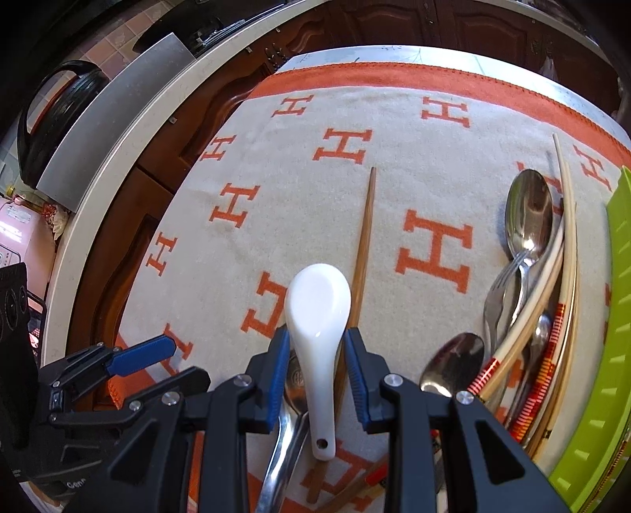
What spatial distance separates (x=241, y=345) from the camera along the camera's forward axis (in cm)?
16.0

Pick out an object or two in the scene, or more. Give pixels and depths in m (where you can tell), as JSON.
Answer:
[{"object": "metal spoon", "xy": [294, 379], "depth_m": 0.136}, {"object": "brown chopstick", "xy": [365, 237], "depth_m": 0.154}, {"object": "white ceramic spoon", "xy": [318, 312], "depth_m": 0.130}, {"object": "green tray", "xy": [617, 316]}]

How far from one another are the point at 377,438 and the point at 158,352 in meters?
0.162

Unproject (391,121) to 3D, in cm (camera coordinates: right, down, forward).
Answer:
(6.9, -13.8, 18.2)

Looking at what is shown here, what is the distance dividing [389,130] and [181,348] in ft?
0.863

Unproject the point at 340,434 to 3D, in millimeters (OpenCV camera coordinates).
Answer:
(14, 95, 118)

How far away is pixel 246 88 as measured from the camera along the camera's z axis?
1.239ft

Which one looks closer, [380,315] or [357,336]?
[357,336]

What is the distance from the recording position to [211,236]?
20.7cm

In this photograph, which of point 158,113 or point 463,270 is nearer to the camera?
point 463,270

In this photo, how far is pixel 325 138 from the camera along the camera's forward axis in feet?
0.656

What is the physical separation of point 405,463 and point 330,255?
0.428ft

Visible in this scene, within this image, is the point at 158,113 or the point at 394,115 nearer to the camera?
the point at 394,115

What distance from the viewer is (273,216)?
18.7 cm

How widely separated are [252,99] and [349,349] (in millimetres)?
365

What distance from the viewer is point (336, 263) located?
0.155 meters

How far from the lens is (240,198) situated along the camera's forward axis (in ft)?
0.690

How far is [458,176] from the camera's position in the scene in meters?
0.144
